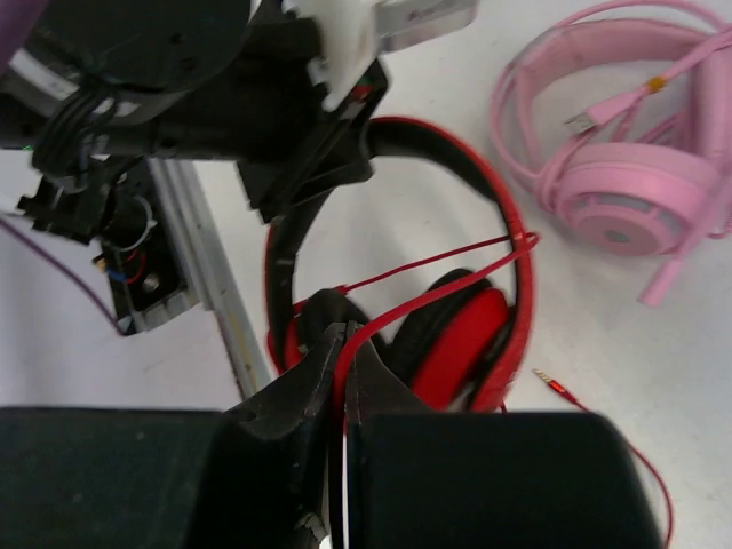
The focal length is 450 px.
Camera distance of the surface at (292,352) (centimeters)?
Depth: 28.4 centimeters.
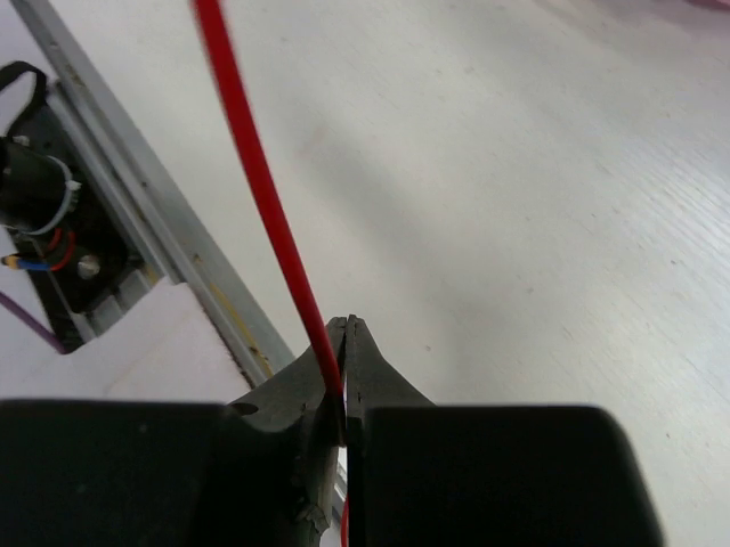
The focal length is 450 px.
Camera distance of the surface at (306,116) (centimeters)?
Depth: 31.4 centimeters.
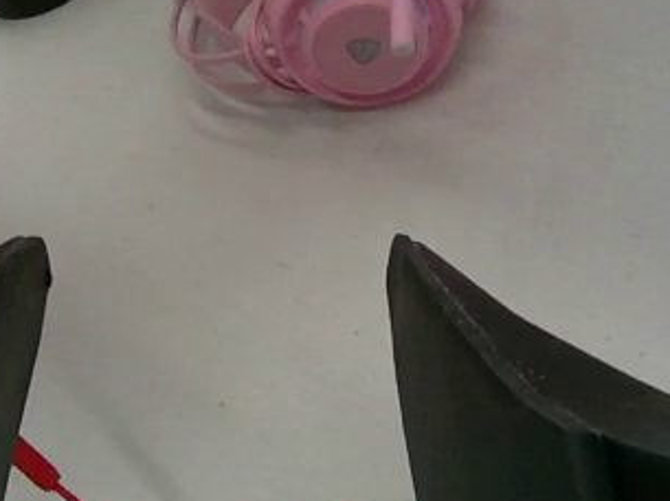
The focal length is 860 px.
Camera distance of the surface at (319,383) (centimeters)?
Depth: 40.8 centimeters.
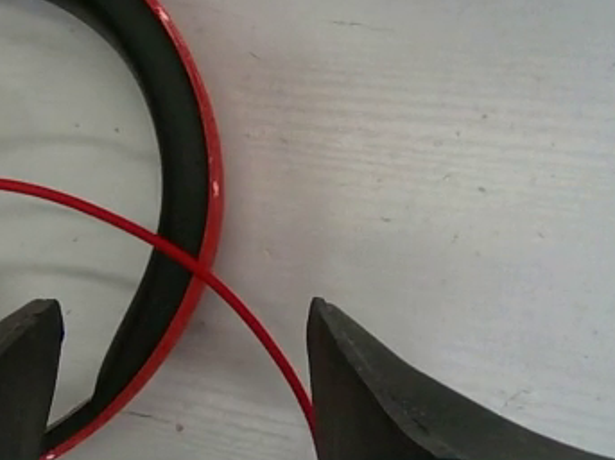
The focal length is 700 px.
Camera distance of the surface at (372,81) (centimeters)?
Depth: 21.8 centimeters.
